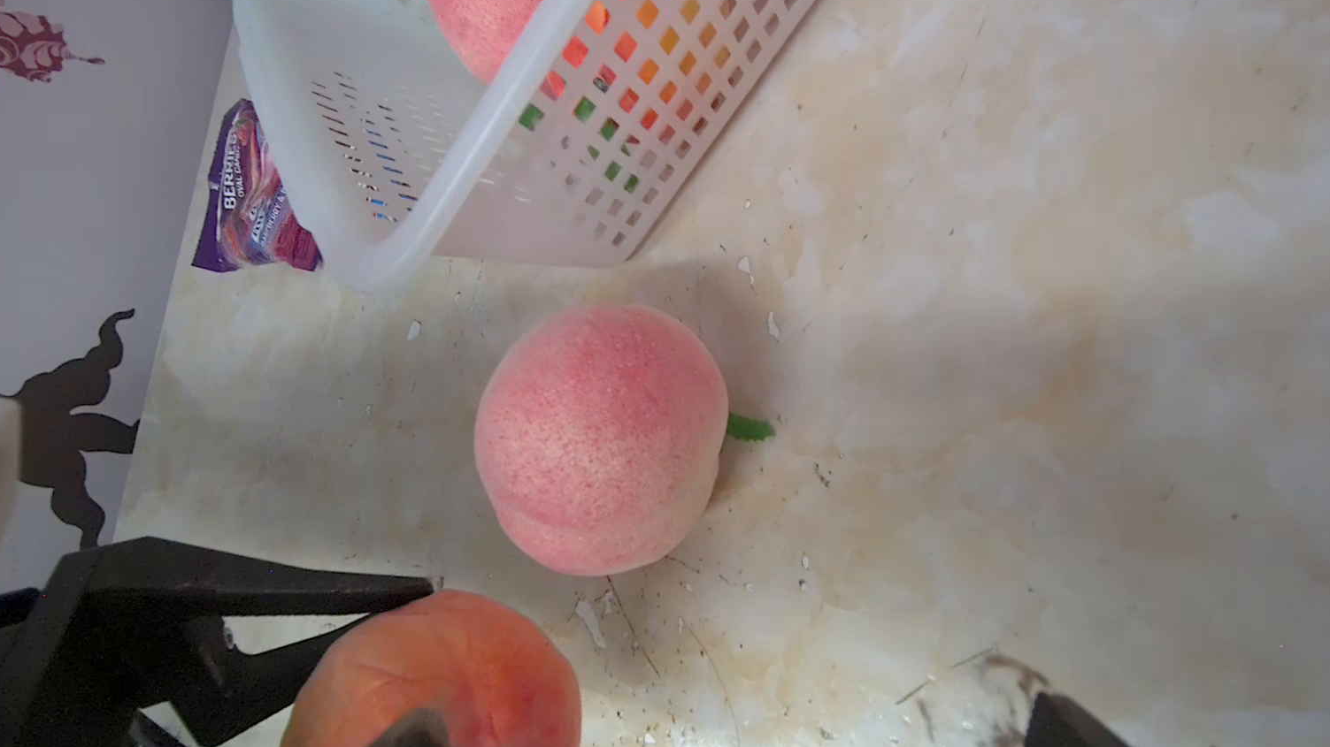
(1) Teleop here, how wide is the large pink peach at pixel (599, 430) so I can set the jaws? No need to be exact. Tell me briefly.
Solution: About 7 centimetres, judging by the image.
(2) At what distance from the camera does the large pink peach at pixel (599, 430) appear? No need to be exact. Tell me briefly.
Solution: Around 16 centimetres.
